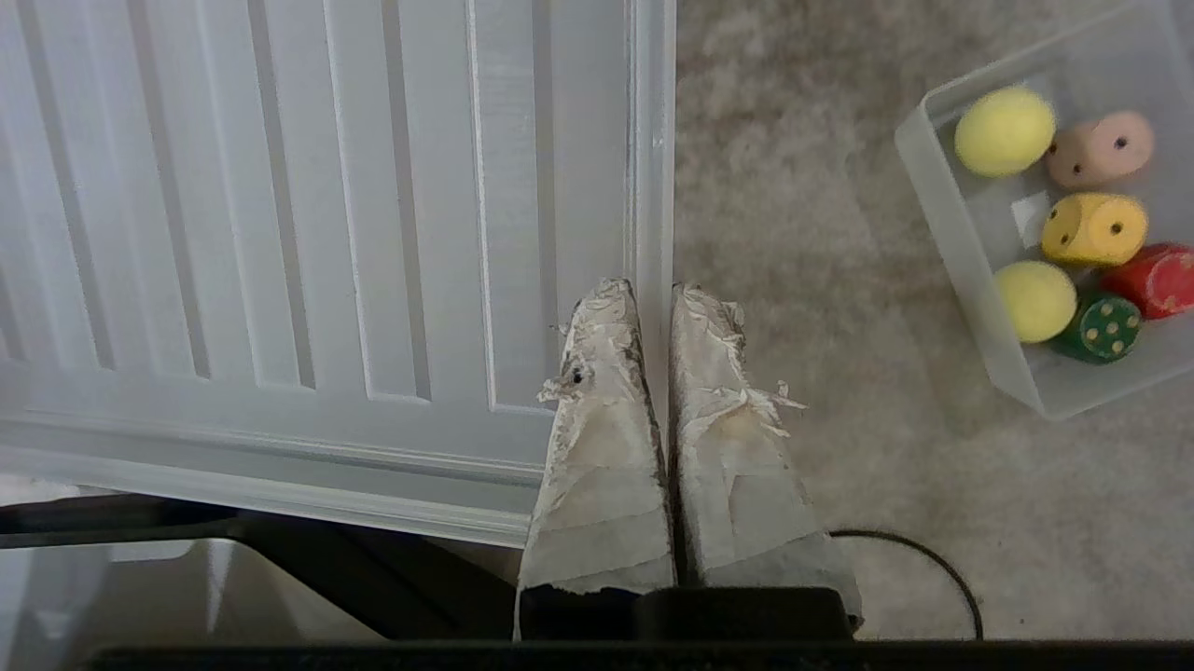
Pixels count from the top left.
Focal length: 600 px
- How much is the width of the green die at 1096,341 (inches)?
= 2.0
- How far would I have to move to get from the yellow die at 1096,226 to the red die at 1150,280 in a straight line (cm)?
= 6.1
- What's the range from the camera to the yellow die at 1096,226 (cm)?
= 44.8
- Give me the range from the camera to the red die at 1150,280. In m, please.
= 0.452
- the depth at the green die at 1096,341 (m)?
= 0.457
